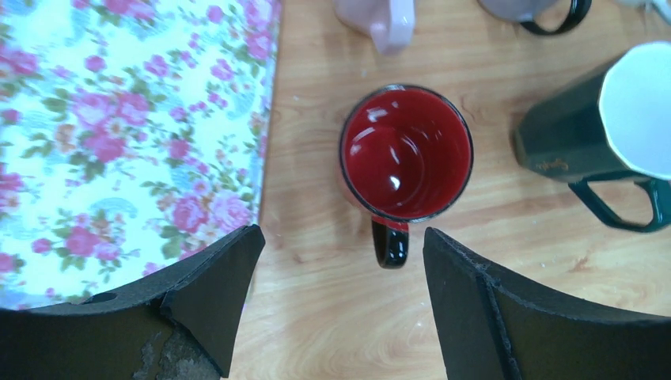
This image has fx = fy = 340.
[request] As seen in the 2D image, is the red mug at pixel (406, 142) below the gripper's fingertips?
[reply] No.
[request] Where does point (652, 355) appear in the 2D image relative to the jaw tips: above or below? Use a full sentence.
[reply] Point (652, 355) appears below the jaw tips in the 2D image.
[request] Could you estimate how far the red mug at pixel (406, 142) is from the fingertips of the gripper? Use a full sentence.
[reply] The red mug at pixel (406, 142) lies roughly 170 millimetres from the fingertips.
